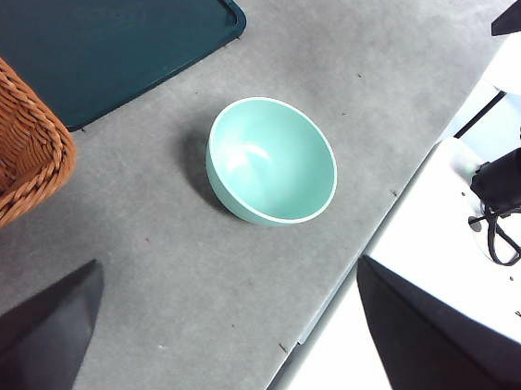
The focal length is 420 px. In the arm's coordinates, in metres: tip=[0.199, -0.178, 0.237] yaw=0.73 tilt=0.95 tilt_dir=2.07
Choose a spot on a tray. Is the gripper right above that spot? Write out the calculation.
Tray: pixel (105, 30)
Spot straight below the gripper: (139, 363)
Offset right in the picture ≈ -0.069 m
Offset up in the picture ≈ 0.294 m
Picture right, in the arm's axes = (cos(yaw), sin(yaw)) = (cos(0.73), sin(0.73)) = (0.745, 0.667)
Picture up, in the arm's axes = (-sin(yaw), cos(yaw)) = (-0.667, 0.745)
Move = offset right * picture right + offset up * picture up = -0.069 * (0.745, 0.667) + 0.294 * (-0.667, 0.745) = (-0.248, 0.173) m
Target = tip + move = (0.199, -0.178) + (-0.248, 0.173) = (-0.049, -0.005) m
Distance to move = sqrt((-0.248)^2 + 0.173^2) = 0.302 m
Lined up (within 0.02 m)? 0.302 >= 0.02, so no
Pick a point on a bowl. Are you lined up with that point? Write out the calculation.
Bowl: pixel (271, 162)
Spot straight below the gripper: (139, 363)
Offset right in the picture ≈ 0.107 m
Offset up in the picture ≈ 0.184 m
Picture right, in the arm's axes = (cos(yaw), sin(yaw)) = (cos(0.73), sin(0.73)) = (0.745, 0.667)
Picture up, in the arm's axes = (-sin(yaw), cos(yaw)) = (-0.667, 0.745)
Move = offset right * picture right + offset up * picture up = 0.107 * (0.745, 0.667) + 0.184 * (-0.667, 0.745) = (-0.043, 0.208) m
Target = tip + move = (0.199, -0.178) + (-0.043, 0.208) = (0.156, 0.030) m
Distance to move = sqrt((-0.043)^2 + 0.208^2) = 0.212 m
Lined up (within 0.02 m)? 0.212 >= 0.02, so no
